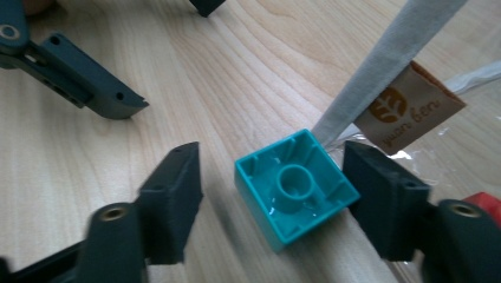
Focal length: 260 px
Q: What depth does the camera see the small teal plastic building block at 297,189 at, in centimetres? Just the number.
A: 8.4
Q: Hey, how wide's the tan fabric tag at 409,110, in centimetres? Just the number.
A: 1.7
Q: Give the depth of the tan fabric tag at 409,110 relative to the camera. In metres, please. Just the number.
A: 0.075
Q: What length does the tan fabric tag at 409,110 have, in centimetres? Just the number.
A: 2.4
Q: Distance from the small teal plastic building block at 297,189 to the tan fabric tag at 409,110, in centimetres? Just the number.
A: 4.1
